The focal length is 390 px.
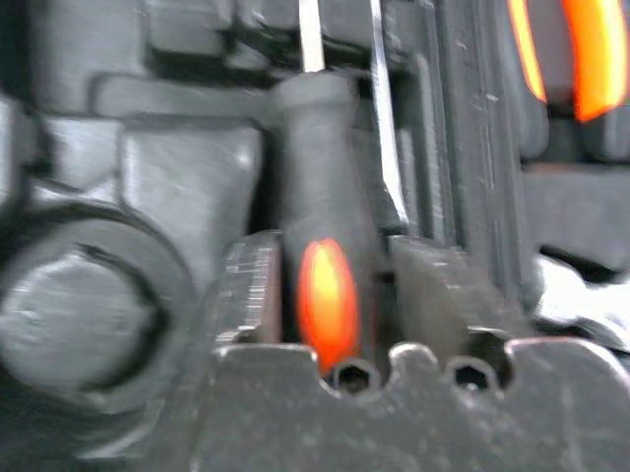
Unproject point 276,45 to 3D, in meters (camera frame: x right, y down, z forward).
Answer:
(-0.010, -0.055, 0.112)

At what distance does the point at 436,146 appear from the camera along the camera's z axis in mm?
117

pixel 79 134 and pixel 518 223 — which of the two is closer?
pixel 79 134

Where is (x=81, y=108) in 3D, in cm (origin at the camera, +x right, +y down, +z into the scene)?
(-6.0, -3.3, 10.1)

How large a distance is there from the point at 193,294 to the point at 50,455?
45 mm

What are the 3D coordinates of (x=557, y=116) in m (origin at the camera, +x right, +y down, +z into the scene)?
(0.088, -0.042, 0.136)

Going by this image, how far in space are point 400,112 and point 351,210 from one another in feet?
0.166

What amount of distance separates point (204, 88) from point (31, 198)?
5.3cm

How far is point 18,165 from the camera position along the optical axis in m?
0.089

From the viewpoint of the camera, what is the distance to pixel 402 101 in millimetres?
121

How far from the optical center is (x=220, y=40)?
0.107 meters

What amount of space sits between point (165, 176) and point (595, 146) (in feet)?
0.461

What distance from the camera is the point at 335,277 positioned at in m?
0.081

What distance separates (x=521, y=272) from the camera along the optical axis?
12.0cm

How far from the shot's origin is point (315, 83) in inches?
3.67

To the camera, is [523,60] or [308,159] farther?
[523,60]

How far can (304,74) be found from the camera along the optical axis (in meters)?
0.101

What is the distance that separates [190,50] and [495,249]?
104 millimetres

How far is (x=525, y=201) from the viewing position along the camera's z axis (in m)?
0.124

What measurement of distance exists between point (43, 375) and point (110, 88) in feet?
0.244

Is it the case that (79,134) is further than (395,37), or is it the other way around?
(395,37)
